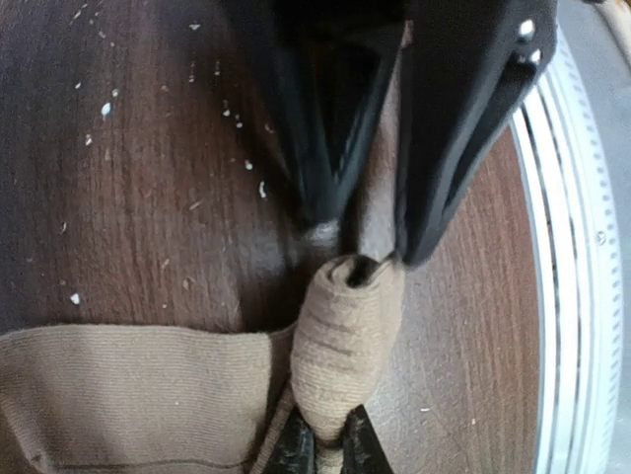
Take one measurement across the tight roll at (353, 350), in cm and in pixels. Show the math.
Physical span ≈ 2.5 cm
Edges: (296, 331), (386, 361)
Span in the image = sqrt((386 - 296)^2 + (361 - 331)^2) = 95 px
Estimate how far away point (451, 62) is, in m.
0.048
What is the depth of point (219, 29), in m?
0.102
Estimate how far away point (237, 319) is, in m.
0.098
